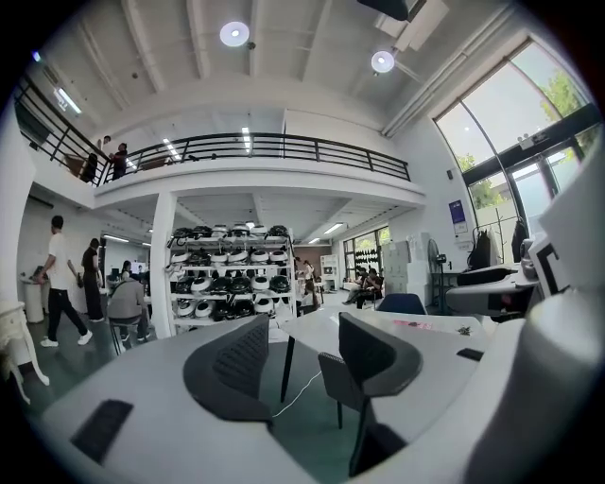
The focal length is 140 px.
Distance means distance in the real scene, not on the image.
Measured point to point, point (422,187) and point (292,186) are 3.3 metres apart.
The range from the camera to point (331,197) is 3.1 metres.
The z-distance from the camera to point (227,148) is 2.3 metres.
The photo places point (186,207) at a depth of 2.9 metres.
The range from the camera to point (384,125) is 3.3 metres.
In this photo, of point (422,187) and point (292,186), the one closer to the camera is point (292,186).
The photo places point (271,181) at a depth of 2.1 metres.
